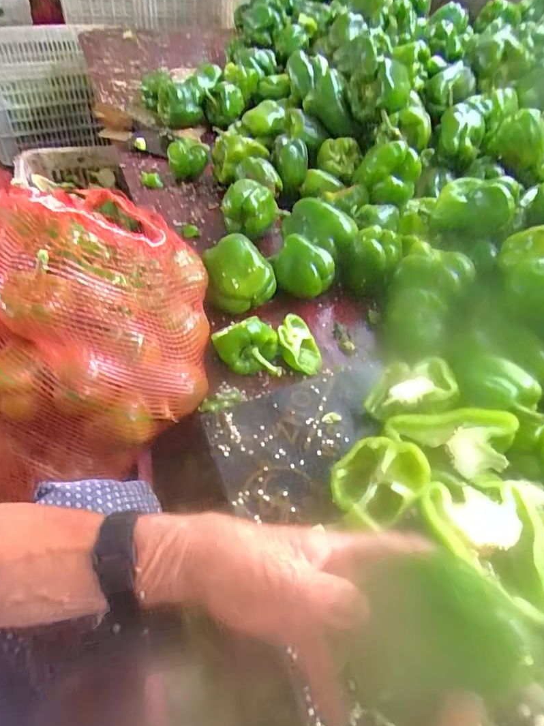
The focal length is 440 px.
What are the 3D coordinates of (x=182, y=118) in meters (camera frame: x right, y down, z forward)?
(-0.186, -0.500, 0.946)

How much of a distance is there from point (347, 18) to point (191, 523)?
114.2 cm

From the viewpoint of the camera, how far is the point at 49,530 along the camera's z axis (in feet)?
0.900

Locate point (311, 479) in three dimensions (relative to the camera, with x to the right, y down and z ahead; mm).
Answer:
(39, 115, 431)

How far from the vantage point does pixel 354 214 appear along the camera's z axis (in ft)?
2.221

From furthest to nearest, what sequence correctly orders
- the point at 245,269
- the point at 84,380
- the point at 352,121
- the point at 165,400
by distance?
the point at 352,121 > the point at 245,269 > the point at 165,400 > the point at 84,380

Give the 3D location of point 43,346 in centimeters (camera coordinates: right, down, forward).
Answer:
(-20.8, -1.4, 39.8)

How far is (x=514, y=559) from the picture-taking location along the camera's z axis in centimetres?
34.5

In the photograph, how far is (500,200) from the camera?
61.4 cm

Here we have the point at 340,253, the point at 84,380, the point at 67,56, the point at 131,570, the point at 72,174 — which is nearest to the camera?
the point at 131,570

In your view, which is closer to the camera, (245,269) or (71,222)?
(71,222)

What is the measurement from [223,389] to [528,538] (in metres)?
0.320

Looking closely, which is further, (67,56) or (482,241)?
(67,56)

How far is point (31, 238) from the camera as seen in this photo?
16.26 inches

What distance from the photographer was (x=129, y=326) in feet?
1.397

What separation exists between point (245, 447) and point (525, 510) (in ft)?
0.830

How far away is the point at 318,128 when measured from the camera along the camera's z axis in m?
0.802

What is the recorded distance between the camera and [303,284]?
61.1 centimetres

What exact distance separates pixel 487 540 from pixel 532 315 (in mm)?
265

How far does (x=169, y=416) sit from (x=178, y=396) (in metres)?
0.023

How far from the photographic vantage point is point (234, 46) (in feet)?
3.735

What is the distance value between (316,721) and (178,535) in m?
0.177

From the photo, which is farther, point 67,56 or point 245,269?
point 67,56
